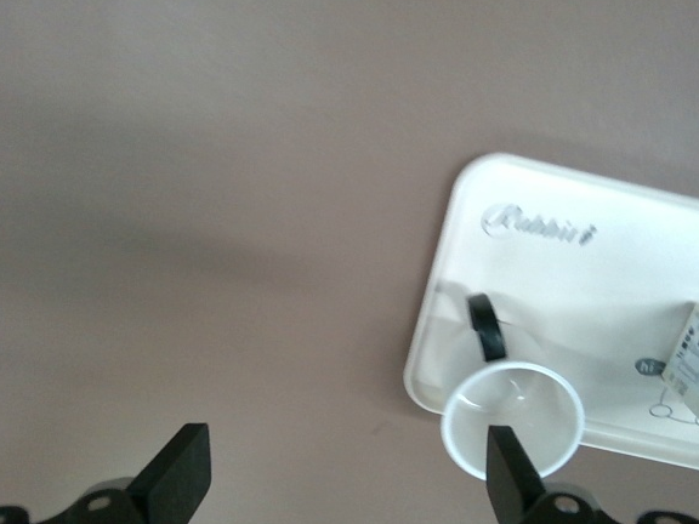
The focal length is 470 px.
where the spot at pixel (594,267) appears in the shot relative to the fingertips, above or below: above
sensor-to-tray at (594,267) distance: 37.1 cm
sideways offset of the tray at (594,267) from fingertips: 18.1 cm to the right
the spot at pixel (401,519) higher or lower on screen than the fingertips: lower
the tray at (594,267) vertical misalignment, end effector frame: 4.8 cm up
